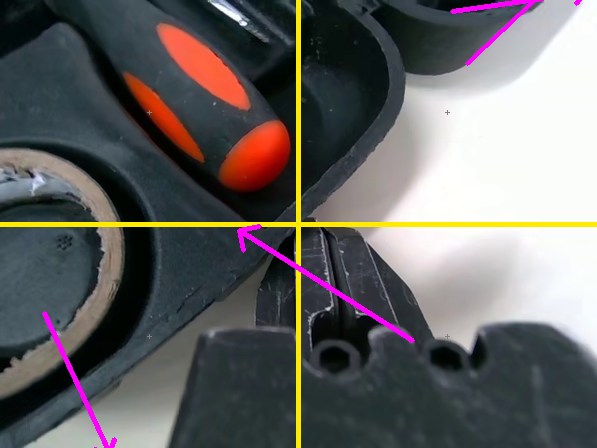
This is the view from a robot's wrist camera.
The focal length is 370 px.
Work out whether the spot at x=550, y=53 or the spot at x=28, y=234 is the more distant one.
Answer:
The spot at x=550, y=53.
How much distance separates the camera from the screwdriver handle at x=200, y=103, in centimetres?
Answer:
9.5 centimetres.
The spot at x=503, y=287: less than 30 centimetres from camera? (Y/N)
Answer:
Y.
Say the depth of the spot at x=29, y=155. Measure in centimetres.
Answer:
8.8 centimetres.
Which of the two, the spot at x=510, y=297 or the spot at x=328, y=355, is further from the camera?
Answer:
The spot at x=510, y=297.
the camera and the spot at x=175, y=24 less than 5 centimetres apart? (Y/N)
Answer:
N.
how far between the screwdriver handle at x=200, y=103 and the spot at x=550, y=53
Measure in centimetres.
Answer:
13.3 centimetres.
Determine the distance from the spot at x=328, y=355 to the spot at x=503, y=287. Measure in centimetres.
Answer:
7.8 centimetres.
